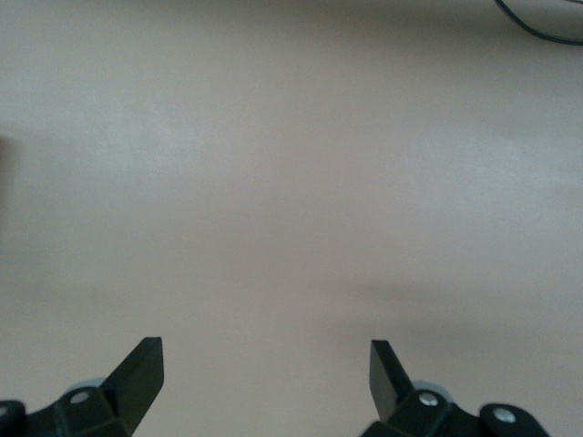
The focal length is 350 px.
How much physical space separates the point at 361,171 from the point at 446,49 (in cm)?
22.8

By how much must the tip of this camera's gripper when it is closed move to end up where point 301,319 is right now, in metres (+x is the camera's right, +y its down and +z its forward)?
(0.022, 0.097, 0.392)

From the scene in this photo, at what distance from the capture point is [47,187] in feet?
1.727

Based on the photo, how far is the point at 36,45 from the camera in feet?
1.681

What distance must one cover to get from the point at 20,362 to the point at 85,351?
10.0 cm

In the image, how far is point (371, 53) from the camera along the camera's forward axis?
20.92 inches

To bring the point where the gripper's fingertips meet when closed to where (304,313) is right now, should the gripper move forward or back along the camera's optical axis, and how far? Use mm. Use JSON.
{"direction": "forward", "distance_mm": 391}

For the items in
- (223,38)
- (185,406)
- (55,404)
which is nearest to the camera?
(55,404)

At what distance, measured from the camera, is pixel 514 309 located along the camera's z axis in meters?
0.568

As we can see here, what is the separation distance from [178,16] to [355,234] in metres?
0.420

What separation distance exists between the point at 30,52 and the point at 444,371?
2.634 feet

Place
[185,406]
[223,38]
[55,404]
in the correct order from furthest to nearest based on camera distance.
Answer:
[185,406]
[223,38]
[55,404]

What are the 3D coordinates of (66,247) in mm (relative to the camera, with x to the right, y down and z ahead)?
(-346, 42, 534)

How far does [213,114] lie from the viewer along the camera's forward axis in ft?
1.734

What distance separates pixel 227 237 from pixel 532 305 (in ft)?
1.654

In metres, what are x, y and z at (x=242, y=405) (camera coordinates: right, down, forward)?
(-0.082, 0.297, 0.561)

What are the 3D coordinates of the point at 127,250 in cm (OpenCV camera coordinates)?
(-25.4, 4.7, 53.8)

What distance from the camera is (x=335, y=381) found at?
0.564 meters

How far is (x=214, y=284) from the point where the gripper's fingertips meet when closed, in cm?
40.1

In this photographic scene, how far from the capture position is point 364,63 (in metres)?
0.532

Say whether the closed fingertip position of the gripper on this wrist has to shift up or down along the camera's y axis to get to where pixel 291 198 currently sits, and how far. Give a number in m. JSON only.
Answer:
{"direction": "up", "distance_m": 0.093}

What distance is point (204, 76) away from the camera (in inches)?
20.64

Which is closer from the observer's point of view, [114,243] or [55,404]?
[55,404]

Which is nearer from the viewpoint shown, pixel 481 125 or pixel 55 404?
pixel 55 404

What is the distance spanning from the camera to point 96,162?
20.74 inches

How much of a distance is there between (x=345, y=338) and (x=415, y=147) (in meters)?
0.320
